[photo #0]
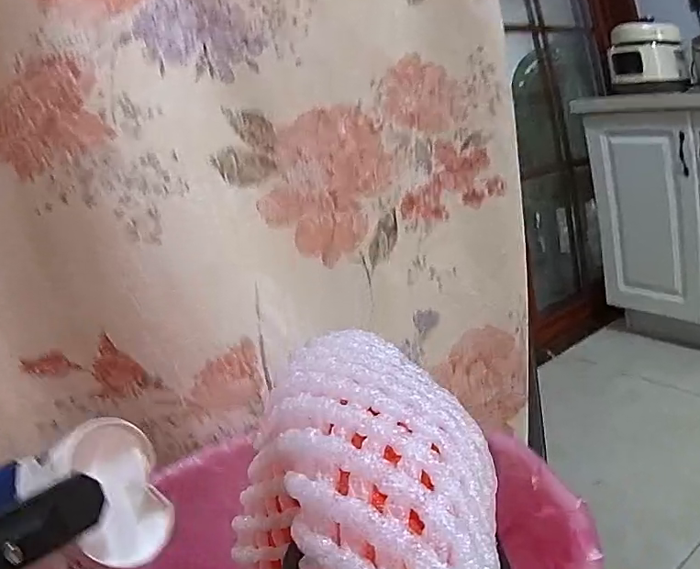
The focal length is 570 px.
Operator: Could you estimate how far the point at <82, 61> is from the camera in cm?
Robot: ~27.2 centimeters
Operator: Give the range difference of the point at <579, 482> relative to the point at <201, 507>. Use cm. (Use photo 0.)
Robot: ~87.8 centimeters
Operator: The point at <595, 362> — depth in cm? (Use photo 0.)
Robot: ~164.3 centimeters
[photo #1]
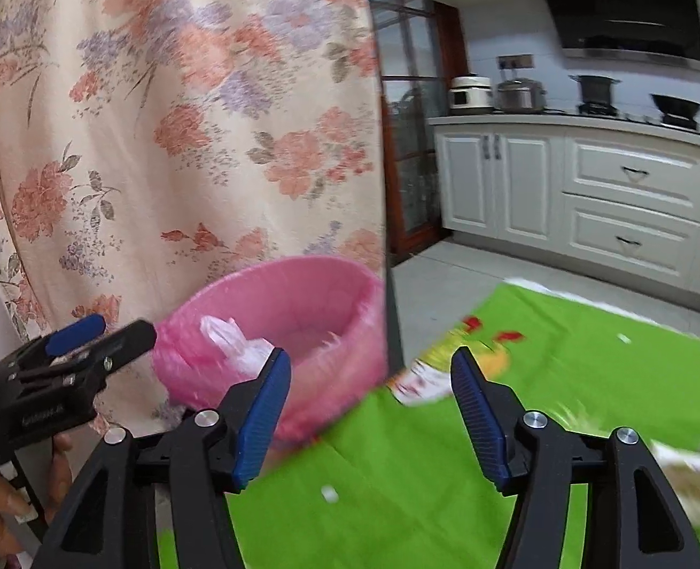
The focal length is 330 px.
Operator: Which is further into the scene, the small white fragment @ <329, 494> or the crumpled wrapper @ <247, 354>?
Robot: the crumpled wrapper
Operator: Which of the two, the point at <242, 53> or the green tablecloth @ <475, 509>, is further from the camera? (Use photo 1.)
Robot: the point at <242, 53>
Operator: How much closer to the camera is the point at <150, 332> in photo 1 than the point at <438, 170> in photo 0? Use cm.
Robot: 28.2 centimeters
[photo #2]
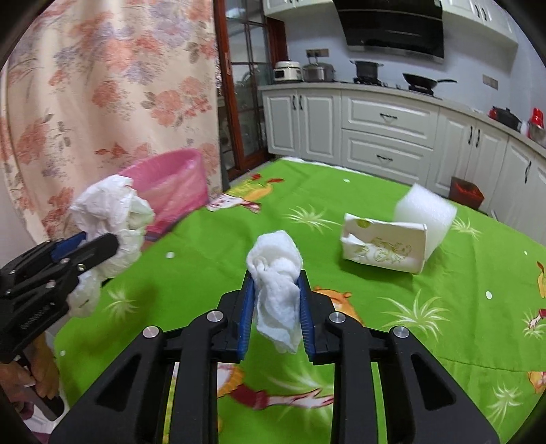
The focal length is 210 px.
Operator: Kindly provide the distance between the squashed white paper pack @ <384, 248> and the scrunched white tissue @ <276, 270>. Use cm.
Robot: ~13.3 centimeters
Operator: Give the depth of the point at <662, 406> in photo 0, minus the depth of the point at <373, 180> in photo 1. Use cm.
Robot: 72.7 centimeters
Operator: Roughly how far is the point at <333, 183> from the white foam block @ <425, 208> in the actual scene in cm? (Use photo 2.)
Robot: ~19.4 centimeters
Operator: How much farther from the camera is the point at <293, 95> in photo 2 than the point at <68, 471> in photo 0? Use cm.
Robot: 135.7 centimeters
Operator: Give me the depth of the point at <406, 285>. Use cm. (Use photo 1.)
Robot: ~168.4 centimeters
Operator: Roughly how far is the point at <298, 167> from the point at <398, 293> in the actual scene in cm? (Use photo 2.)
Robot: ~32.4 centimeters
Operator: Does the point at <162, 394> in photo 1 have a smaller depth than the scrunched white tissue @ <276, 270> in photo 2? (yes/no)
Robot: no
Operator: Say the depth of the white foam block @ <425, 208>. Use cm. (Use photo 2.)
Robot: ~18.4 centimeters
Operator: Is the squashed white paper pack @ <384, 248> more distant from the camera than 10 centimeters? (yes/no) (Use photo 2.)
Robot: yes
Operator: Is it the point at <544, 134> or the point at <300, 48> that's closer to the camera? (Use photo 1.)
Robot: the point at <300, 48>
